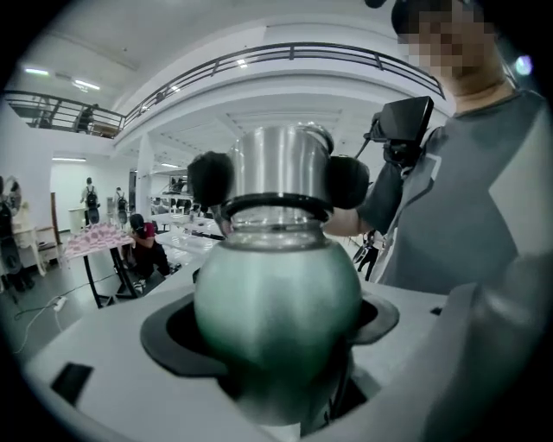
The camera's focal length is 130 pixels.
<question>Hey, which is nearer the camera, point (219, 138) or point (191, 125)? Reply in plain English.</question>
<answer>Should be point (191, 125).</answer>
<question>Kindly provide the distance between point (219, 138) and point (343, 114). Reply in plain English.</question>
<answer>Straight line: 2.90 metres.</answer>
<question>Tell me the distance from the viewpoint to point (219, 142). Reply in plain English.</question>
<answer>It's 3.16 metres away.</answer>
